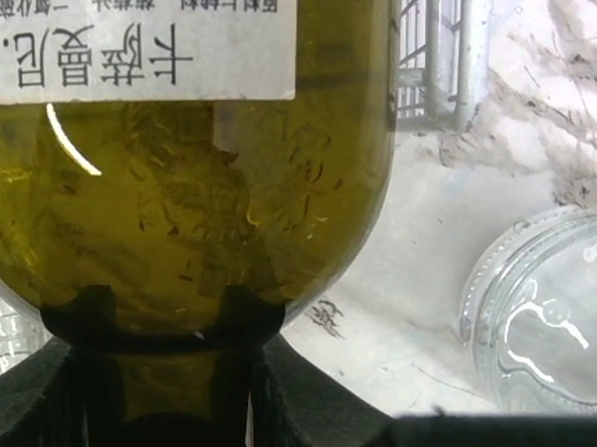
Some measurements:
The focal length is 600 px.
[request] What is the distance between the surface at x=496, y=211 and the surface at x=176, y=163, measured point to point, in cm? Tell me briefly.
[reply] The distance from the surface at x=496, y=211 to the surface at x=176, y=163 is 19.3 centimeters.
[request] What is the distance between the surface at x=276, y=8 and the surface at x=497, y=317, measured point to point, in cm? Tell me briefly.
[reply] The distance from the surface at x=276, y=8 to the surface at x=497, y=317 is 20.3 centimeters.
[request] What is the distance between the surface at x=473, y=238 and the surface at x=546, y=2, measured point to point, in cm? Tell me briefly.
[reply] The distance from the surface at x=473, y=238 to the surface at x=546, y=2 is 9.2 centimeters.
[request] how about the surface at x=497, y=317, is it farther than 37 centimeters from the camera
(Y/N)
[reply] N
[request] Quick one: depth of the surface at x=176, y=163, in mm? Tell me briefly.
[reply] The surface at x=176, y=163 lies at roughly 83 millimeters from the camera.
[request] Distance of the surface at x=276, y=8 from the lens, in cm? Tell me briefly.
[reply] The range from the camera to the surface at x=276, y=8 is 8.4 centimeters.
